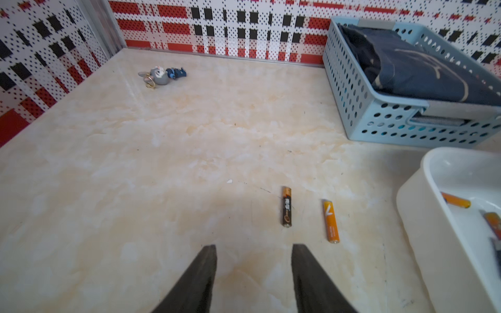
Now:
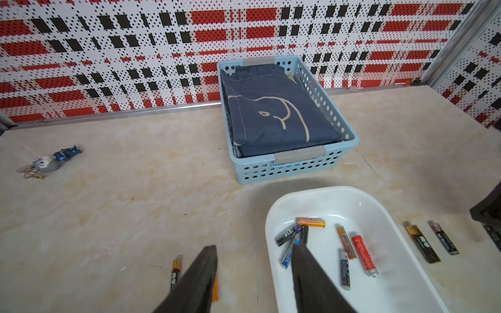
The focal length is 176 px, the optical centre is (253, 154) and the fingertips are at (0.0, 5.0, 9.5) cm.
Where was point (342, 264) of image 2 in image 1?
[499, 255]
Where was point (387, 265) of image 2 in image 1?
out of view
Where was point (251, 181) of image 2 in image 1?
[364, 139]
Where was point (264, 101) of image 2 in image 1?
[402, 52]
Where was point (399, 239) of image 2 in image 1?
out of view
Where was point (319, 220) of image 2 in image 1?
[462, 199]
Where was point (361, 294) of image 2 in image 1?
out of view
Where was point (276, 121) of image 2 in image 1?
[429, 68]
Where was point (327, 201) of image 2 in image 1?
[481, 176]
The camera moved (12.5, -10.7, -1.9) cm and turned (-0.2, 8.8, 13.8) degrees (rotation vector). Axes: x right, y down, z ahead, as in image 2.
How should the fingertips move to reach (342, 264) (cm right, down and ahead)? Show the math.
In image 1: (499, 255)
Lens distortion: small
Corrected for the turn = (499, 255) rotated by (0.2, -8.8, -13.8) degrees = (445, 189)
Disparity in x = 445 - 342 = 103 px
Pixels from centre = 445 - 253 = 192 px
Depth = (focal length * move right - pixels from centre * move ahead) / disparity = (176 * 12.5 - 192 * (-1.9)) / 103 = (2200 - (-364.8)) / 103 = 2564.8 / 103 = 24.9 cm
Right of the camera ≈ 12.7 cm
Down from the camera ≈ 14.6 cm
From the fingertips = (right, down, depth) - fingertips = (12.7, 14.6, 24.9) - (0.0, 5.0, 9.5) = (12.7, 9.6, 15.4) cm
Between the fingers? no
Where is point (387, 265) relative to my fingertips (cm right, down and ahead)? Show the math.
In image 1: out of view, so can't triangulate
Depth ≈ 23.0 cm
Right of the camera ≈ 17.6 cm
Down from the camera ≈ 13.6 cm
From the fingertips = (right, down, depth) - fingertips = (17.6, 13.6, 23.0) - (0.0, 5.0, 9.5) = (17.6, 8.6, 13.5) cm
Between the fingers? no
